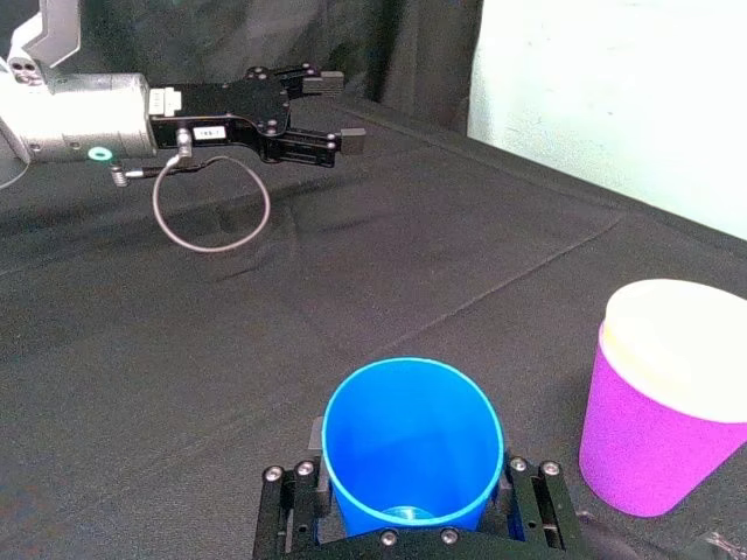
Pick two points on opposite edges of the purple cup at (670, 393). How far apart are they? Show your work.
Real span ~ 10.5 cm
Edges: (650, 517), (689, 283)
Span in the image = sqrt((689 - 650)**2 + (517 - 283)**2) = 237 px
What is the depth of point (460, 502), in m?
0.182
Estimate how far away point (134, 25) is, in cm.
63.4
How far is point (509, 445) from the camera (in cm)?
23.9
